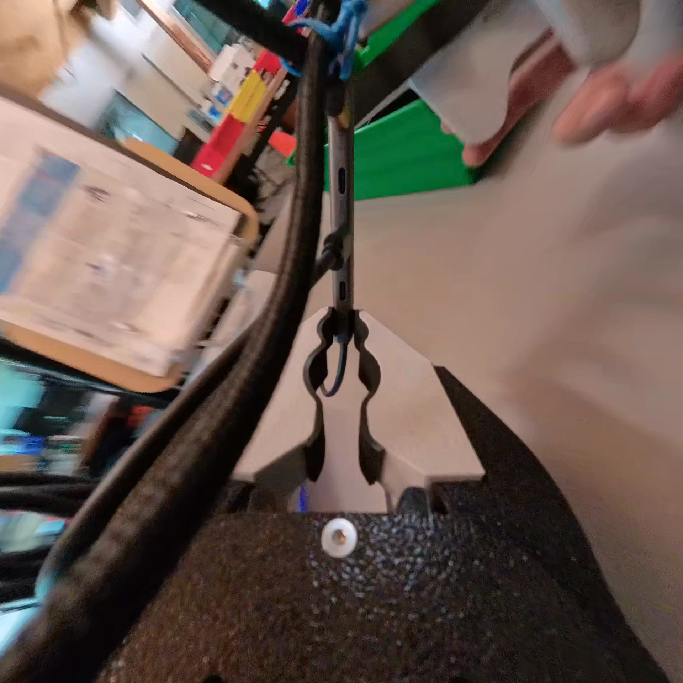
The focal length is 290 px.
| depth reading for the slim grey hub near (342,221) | 11.3 centimeters |
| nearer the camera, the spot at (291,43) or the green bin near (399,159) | the spot at (291,43) |
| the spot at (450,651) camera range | 3.9 centimeters |
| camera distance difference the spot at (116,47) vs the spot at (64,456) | 328.3 centimeters |
